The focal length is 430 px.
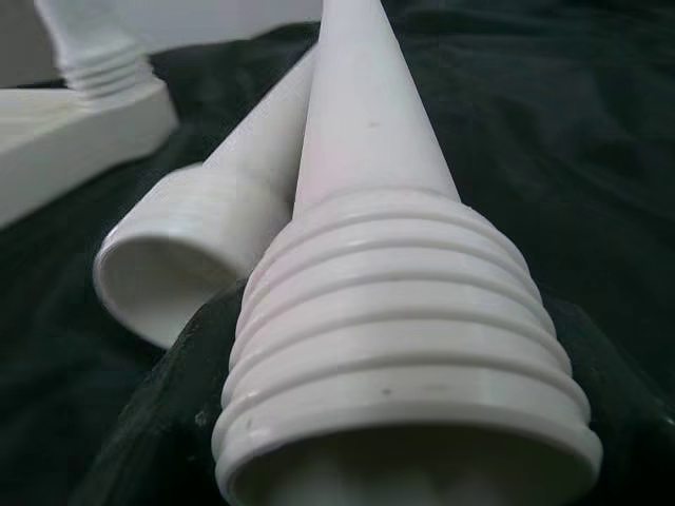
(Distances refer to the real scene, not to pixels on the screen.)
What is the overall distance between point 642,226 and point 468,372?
0.523 feet

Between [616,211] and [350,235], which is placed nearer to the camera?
[350,235]

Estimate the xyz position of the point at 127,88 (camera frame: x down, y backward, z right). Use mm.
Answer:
(-97, -256, -127)

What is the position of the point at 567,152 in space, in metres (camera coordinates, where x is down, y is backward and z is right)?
(-0.054, -0.237, 0.128)

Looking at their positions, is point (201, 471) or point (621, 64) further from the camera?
point (621, 64)

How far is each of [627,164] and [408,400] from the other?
0.225 metres

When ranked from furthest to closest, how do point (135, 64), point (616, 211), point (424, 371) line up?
point (135, 64) → point (616, 211) → point (424, 371)

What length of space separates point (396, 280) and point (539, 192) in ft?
0.579

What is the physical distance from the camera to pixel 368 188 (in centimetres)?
7.0

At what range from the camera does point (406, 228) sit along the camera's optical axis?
58 millimetres

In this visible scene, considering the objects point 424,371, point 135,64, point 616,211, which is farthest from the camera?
point 135,64

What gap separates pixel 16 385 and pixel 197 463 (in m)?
0.118

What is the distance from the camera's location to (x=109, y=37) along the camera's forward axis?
245 mm

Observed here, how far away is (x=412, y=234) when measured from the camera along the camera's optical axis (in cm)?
5.7

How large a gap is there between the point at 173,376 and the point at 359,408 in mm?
27

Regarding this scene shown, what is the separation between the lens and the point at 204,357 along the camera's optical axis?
6.3cm

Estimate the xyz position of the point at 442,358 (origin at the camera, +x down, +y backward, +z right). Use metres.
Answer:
(0.014, -0.055, 0.014)

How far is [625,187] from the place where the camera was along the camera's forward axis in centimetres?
20.0

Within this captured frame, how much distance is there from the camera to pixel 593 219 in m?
0.181

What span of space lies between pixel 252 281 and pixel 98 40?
0.246 metres

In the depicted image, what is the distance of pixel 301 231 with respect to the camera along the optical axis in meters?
0.061

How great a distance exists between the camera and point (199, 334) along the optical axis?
0.214 feet

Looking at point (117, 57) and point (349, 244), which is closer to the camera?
point (349, 244)
